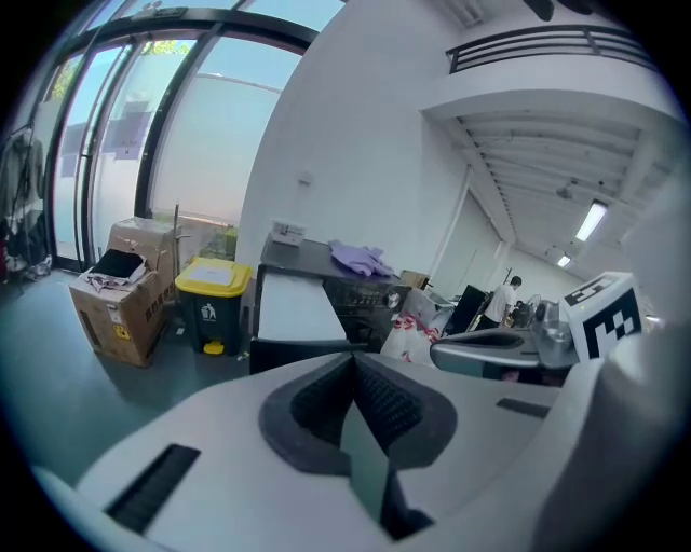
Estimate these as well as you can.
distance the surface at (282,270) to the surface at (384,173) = 1.30 m
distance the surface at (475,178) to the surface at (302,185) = 2.50 m
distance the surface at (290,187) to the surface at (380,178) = 0.76 m
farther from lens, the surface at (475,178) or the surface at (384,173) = the surface at (475,178)
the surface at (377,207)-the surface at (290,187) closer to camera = the surface at (290,187)
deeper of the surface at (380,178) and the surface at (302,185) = the surface at (380,178)
